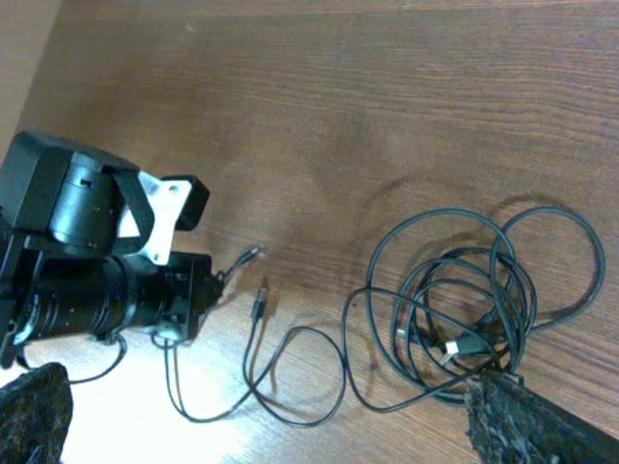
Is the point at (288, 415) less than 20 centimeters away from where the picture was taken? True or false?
False.
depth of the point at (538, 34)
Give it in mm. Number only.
357
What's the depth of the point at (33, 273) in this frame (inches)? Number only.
9.3
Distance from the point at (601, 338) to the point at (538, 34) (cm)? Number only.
23.0
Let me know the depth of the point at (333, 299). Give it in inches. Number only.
15.5
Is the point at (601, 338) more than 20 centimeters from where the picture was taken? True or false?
True.
